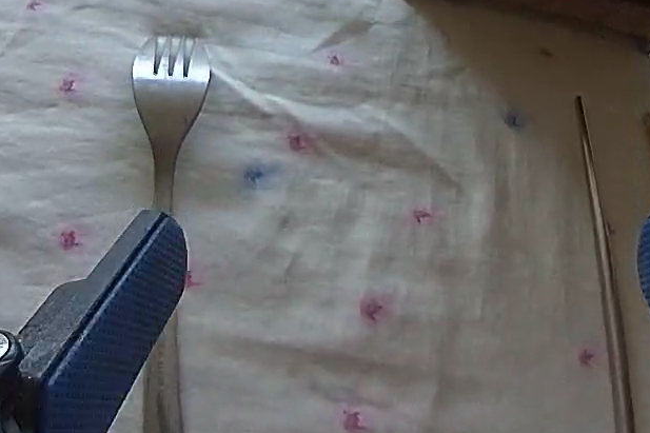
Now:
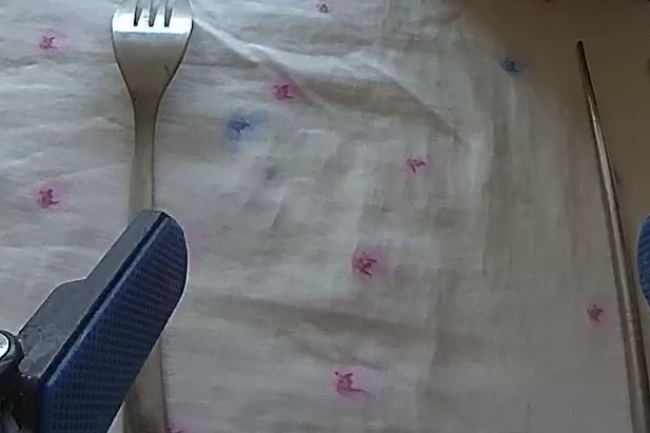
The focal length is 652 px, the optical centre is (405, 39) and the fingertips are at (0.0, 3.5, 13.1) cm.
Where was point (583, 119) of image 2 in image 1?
[579, 171]
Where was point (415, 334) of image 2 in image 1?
[418, 376]
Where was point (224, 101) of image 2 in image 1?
[240, 150]
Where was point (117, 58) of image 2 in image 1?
[137, 105]
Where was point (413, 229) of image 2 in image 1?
[417, 276]
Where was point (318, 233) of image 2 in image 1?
[328, 279]
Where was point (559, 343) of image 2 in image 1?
[551, 386]
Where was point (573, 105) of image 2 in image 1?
[570, 159]
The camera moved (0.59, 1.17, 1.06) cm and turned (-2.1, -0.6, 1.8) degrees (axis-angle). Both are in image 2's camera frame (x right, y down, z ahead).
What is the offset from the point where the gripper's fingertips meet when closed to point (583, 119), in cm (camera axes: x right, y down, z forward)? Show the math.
Same point in image 1: (579, 171)
Lens distortion: too large to triangulate
Depth by eye ≈ 24.6 cm
Right of the camera ≈ 6.9 cm
Down from the camera ≈ 3.1 cm
From the fingertips = (right, down, depth) − fingertips = (6.9, 3.1, 24.6) − (0.0, 3.5, 13.1) = (6.9, -0.4, 11.5) cm
Between the fingers? no
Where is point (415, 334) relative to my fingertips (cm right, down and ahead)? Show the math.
Same point in image 1: (418, 376)
Lens distortion: too large to triangulate
Depth by eye ≈ 17.2 cm
Right of the camera ≈ 0.3 cm
Down from the camera ≈ 8.4 cm
From the fingertips = (right, down, depth) − fingertips = (0.3, 8.4, 17.2) − (0.0, 3.5, 13.1) = (0.3, 4.9, 4.1) cm
Between the fingers? no
